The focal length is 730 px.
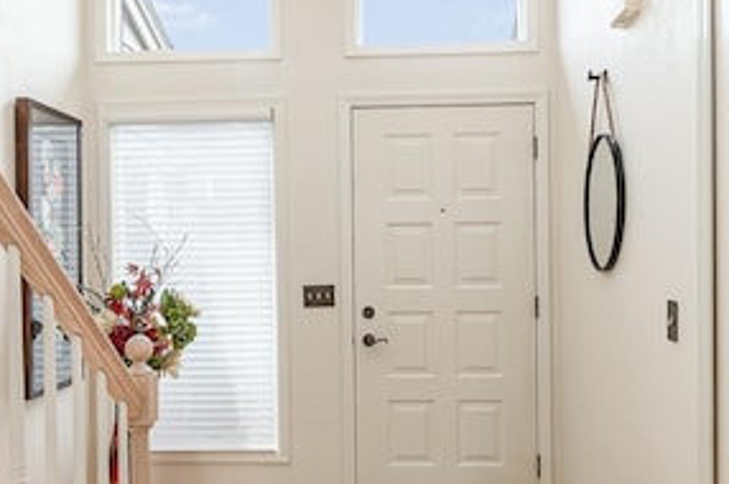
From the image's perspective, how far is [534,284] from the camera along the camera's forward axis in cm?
364

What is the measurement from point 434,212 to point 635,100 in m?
1.45

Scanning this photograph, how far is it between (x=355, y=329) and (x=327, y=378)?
28cm

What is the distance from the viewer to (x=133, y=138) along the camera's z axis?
3784mm

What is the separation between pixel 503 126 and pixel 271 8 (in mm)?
1311

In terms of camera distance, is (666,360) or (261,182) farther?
(261,182)

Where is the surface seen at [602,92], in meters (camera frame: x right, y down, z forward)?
(0.92, -0.57, 2.80)

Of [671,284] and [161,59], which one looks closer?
[671,284]

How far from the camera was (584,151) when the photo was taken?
3.09 m

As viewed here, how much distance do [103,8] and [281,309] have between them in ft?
5.84

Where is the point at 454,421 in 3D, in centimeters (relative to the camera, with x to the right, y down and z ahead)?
(46, 91, 367)

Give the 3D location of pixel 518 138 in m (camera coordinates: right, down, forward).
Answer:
(0.78, -0.52, 3.66)

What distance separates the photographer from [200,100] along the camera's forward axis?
12.2 feet

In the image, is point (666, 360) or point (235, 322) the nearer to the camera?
point (666, 360)

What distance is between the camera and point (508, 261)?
3.66m

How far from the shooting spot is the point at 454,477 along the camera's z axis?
3.66 metres

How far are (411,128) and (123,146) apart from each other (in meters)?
1.48

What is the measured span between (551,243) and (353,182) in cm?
104

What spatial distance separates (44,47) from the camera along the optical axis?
133 inches

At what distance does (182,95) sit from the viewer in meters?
3.74

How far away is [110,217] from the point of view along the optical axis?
12.4 feet
